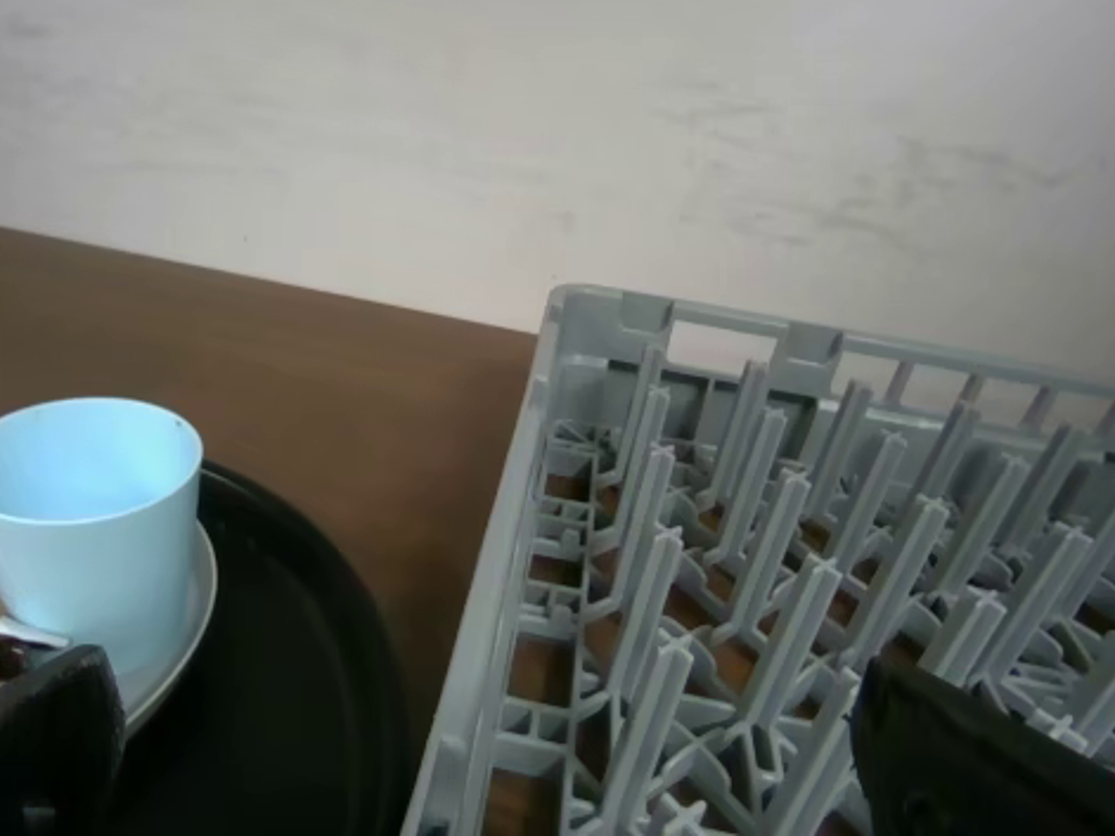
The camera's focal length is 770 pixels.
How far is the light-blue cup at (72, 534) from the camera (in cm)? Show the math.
Real size: about 8.5 cm
Edge pixels: (66, 632), (81, 398)
Apparent size = sqrt((81 - 66)^2 + (632 - 398)^2) = 234 px
Depth = focal length * real size / apparent size = 770 * 8.5 / 234 = 28.0 cm
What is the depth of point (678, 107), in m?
0.535
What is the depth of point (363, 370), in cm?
54.6
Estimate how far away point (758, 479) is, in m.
0.397
